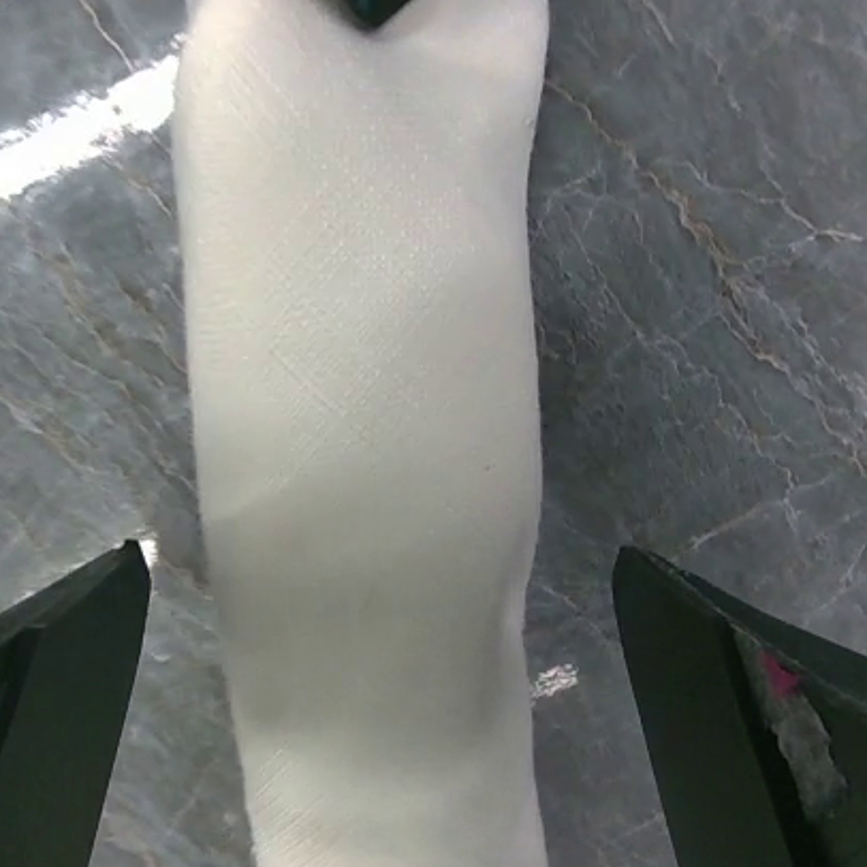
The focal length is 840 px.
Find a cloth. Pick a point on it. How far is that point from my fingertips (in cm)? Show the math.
Where the fingertips would meet: at (378, 569), depth: about 14.9 cm
Cloth: at (353, 163), depth: about 12.1 cm
Forward = object depth - fingertip depth = 12.1 - 14.9 = -2.8 cm
Right of the fingertips: about -0.3 cm
Down from the fingertips: about -6.3 cm
Distance = sqrt(forward^2 + right^2 + down^2) = sqrt((-2.8)^2 + (-0.3)^2 + (-6.3)^2) = 6.9 cm
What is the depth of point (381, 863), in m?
0.150
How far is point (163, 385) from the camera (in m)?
0.165
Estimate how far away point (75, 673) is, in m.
0.117
